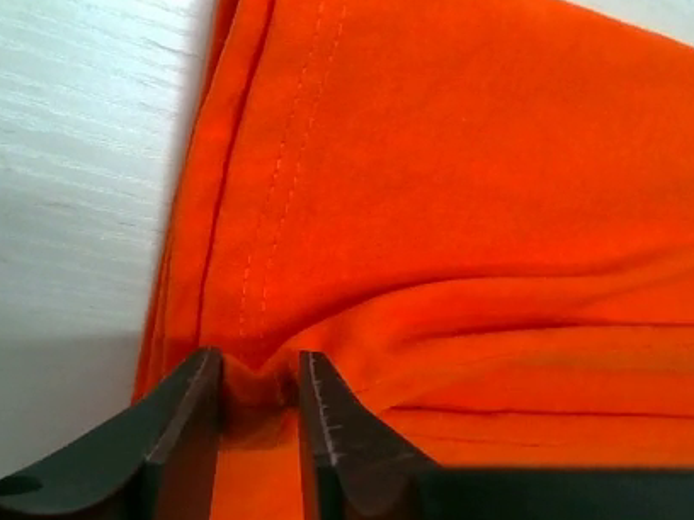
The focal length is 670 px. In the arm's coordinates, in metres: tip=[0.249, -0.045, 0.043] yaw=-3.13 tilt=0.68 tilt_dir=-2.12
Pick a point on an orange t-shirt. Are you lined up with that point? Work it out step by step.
Orange t-shirt: pixel (550, 225)
Spot straight below the gripper: (225, 329)
Gap right in the picture: about 0.096 m
Gap up in the picture: about 0.019 m
Picture right, in the arm's axes = (cos(yaw), sin(yaw)) = (cos(-3.13), sin(-3.13)) = (-1.000, -0.012)
Picture up, in the arm's axes = (-sin(yaw), cos(yaw)) = (0.012, -1.000)
Move = gap right * picture right + gap up * picture up = 0.096 * (-1.000, -0.012) + 0.019 * (0.012, -1.000) = (-0.096, -0.020) m
Goal = tip + move = (0.249, -0.045) + (-0.096, -0.020) = (0.153, -0.065) m
Length of the move = sqrt((-0.096)^2 + (-0.020)^2) = 0.098 m
Lined up (within 0.02 m)? 0.098 >= 0.02, so no
